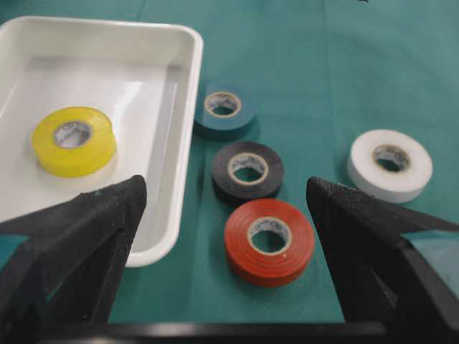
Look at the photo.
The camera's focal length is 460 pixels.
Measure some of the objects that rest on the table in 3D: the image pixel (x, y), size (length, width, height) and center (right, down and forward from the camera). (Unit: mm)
- black tape roll: [234, 156]; [64, 64, 19]; [16, 4, 423] mm

